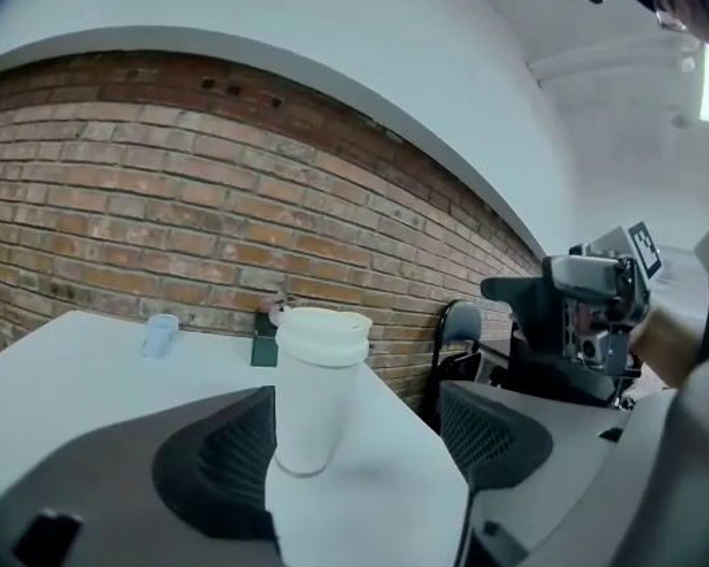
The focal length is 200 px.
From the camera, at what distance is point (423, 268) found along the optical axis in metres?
0.72

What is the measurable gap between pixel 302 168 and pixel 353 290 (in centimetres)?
37.0

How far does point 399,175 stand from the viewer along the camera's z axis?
23.91 inches

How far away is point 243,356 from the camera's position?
1.312 ft

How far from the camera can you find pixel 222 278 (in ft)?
1.45

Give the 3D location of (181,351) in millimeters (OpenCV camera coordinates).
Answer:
(-359, 138, 336)

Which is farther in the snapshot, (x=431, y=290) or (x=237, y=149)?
(x=431, y=290)

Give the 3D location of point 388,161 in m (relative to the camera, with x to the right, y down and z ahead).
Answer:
(0.106, -0.384, 0.581)

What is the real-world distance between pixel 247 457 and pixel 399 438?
313mm

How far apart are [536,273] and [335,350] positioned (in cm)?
195.5

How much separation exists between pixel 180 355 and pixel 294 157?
20.61 inches

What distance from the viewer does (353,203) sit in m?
0.56

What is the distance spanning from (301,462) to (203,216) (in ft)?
1.67

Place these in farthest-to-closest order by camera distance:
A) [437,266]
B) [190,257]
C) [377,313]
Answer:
[437,266]
[377,313]
[190,257]

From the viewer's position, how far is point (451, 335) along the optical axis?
0.76 meters

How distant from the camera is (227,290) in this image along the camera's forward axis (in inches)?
17.77

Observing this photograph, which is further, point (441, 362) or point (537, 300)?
point (441, 362)

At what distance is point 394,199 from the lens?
0.62 meters

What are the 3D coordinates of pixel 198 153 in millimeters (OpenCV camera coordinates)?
(-365, -304, 362)

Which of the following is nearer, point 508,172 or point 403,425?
point 403,425

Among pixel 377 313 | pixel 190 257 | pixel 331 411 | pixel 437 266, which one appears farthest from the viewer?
pixel 437 266

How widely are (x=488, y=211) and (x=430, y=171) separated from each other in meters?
0.43

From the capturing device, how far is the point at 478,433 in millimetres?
54
